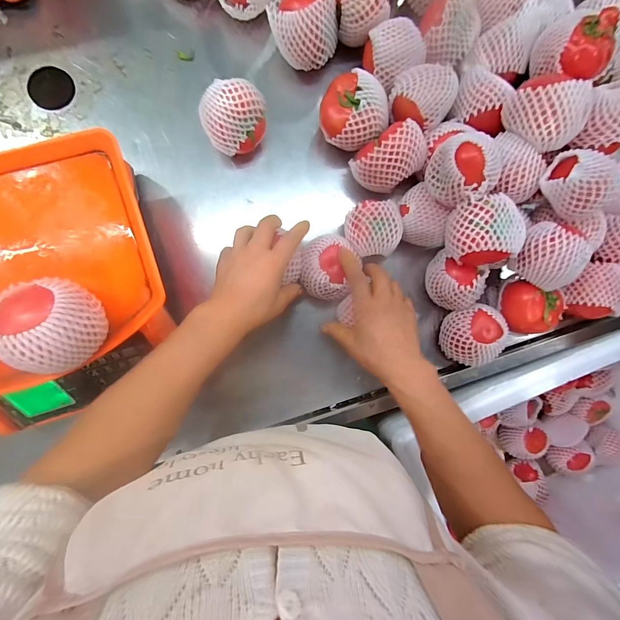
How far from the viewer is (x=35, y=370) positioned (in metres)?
0.280

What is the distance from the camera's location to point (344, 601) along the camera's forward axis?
16.7 cm

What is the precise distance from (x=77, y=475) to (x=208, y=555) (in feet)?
0.526

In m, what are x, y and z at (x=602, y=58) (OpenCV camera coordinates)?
(0.346, -0.299, 0.386)

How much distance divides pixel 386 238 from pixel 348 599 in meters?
0.353

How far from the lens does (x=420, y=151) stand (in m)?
0.407

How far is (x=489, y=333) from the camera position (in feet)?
1.399

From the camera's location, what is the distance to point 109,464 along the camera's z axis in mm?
284

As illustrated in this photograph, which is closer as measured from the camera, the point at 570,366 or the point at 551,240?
the point at 551,240

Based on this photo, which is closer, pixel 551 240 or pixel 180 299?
pixel 551 240

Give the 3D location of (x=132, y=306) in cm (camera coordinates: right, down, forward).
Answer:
(-18.1, -0.3, 33.3)

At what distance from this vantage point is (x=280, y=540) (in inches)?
7.40

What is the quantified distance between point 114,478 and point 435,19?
630 mm

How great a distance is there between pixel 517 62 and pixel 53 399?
72.3 cm

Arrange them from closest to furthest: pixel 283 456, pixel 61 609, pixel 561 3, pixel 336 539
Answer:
1. pixel 61 609
2. pixel 336 539
3. pixel 283 456
4. pixel 561 3

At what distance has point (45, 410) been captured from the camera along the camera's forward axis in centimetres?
40.0

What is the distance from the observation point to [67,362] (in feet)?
0.962

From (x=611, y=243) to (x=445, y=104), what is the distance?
0.956 ft

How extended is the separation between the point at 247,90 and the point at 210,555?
1.454 ft

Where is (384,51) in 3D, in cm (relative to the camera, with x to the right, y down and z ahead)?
(9.5, -33.0, 41.7)

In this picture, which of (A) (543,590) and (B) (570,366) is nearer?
(A) (543,590)

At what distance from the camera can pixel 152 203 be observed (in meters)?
0.445

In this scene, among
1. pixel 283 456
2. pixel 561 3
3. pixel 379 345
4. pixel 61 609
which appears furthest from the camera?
pixel 561 3
